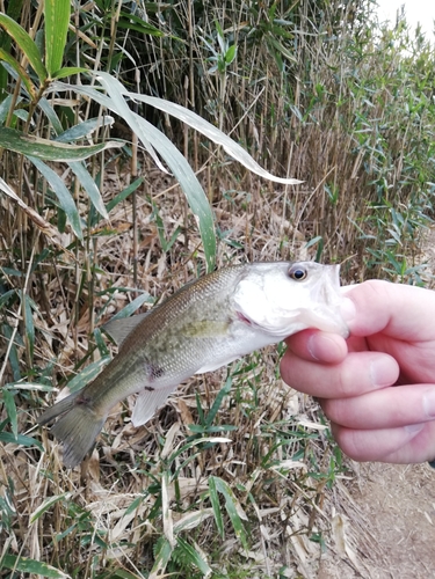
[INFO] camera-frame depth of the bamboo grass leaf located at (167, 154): 0.50m
